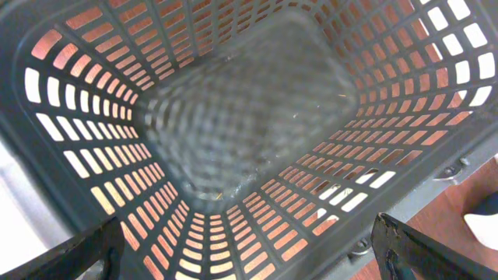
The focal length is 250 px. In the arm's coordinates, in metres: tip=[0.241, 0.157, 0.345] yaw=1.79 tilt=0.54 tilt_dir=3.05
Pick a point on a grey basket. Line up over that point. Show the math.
Grey basket: pixel (249, 117)
Spot straight below the gripper: (213, 170)
Error right in the picture: about 0.059 m
Error up in the picture: about 0.092 m
Picture right, in the arm's axes = (cos(yaw), sin(yaw)) = (cos(1.79), sin(1.79)) = (-0.217, 0.976)
Picture up, in the arm's axes = (-sin(yaw), cos(yaw)) = (-0.976, -0.217)
Move = error right * picture right + error up * picture up = 0.059 * (-0.217, 0.976) + 0.092 * (-0.976, -0.217) = (-0.103, 0.038) m
Target = tip + move = (0.241, 0.157) + (-0.103, 0.038) = (0.138, 0.195) m
Length of the move = sqrt((-0.103)^2 + 0.038^2) = 0.110 m
Already lined up (within 0.02 m)? 0.110 >= 0.02, so no
